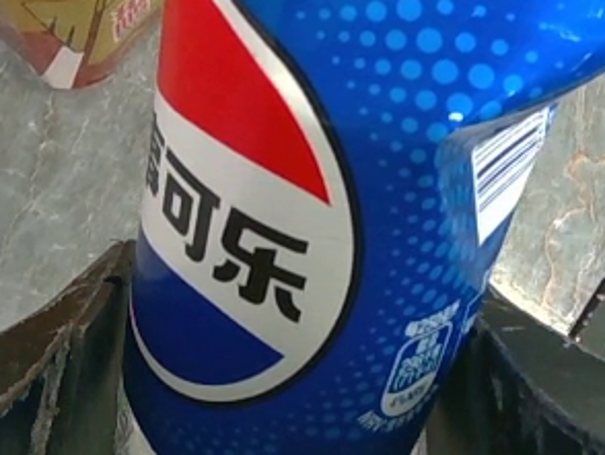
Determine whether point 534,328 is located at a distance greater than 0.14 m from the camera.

no

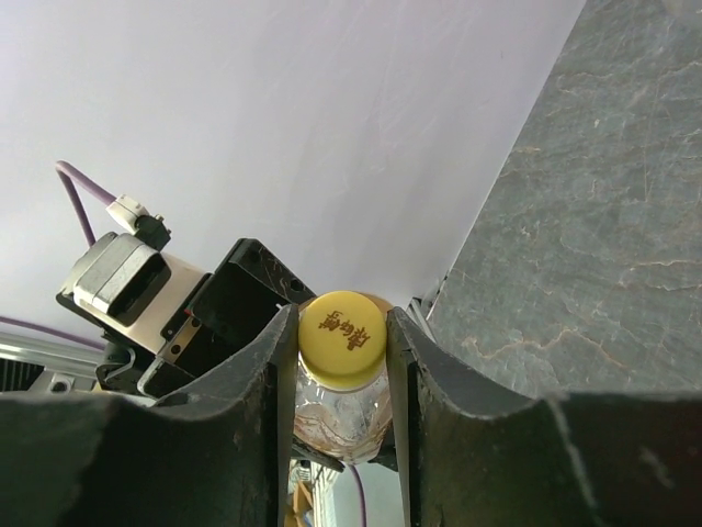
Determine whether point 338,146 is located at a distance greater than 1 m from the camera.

no

